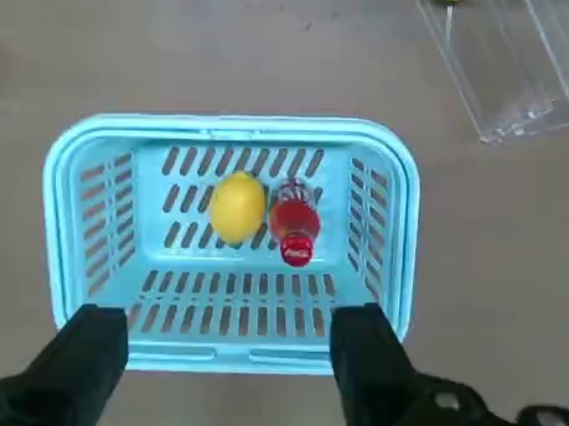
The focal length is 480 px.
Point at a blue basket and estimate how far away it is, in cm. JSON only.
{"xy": [227, 123], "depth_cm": 39.9}
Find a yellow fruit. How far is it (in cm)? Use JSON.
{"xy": [238, 206], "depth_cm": 53.3}
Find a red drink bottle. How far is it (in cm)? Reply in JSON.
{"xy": [293, 222], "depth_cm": 44.4}
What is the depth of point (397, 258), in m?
0.417
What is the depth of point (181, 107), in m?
0.575
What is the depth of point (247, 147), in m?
0.582
